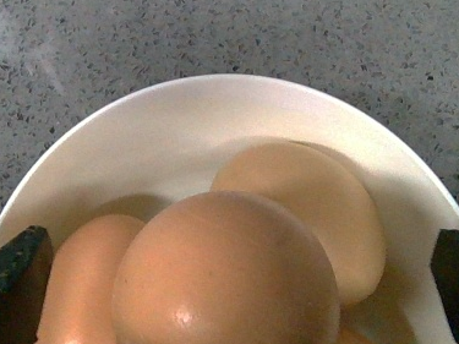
Q1. How far across, left or right, is the bowl at (151, 151) from the jaws?
A1. 0.021m left to line up with the bowl at (151, 151).

Q2. Along the approach direction, how far is the bowl at (151, 151) past the fingertips?
A2. 0.045m along the approach axis.

Q3. Is the egg at (227, 307) less than 0.05m from the gripper's fingertips? Reply YES or NO.
A3. YES.

